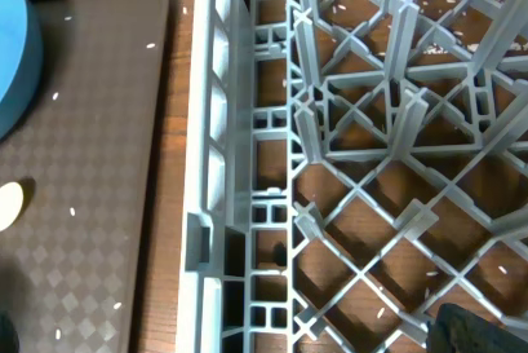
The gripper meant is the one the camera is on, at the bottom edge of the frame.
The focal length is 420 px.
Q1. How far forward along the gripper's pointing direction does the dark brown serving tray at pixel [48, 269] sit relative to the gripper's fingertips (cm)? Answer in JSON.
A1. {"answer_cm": 20.9}

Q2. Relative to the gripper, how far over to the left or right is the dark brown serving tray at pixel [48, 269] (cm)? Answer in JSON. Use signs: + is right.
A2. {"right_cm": -13.7}

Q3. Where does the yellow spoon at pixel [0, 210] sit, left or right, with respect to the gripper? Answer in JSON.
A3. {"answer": "left"}

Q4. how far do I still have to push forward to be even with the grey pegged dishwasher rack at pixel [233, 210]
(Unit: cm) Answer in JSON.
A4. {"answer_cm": 15.7}

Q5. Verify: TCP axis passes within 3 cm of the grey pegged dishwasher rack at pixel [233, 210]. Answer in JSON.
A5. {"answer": false}

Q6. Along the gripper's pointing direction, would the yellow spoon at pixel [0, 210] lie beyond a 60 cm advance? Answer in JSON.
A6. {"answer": false}

